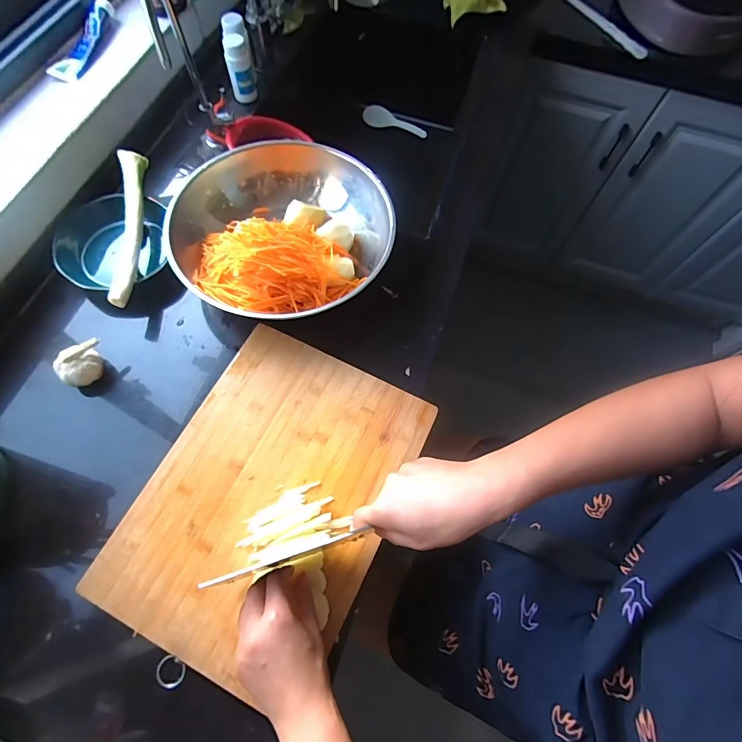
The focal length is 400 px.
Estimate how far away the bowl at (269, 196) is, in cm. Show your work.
Endpoints: (163, 230), (397, 230)
True span ≈ 33.4 cm
Span in pixels = 397 − 163 = 234 px
Distance = focal length × true span / span in pixels = 400 × 33.4 / 234 = 57.1 cm
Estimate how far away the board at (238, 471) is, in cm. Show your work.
Endpoints: (366, 372), (176, 658)
True span ≈ 40.2 cm
Span in pixels = √((366 − 176)² + (658 − 372)²) = 343 px
Distance = focal length × true span / span in pixels = 400 × 40.2 / 343 = 46.9 cm
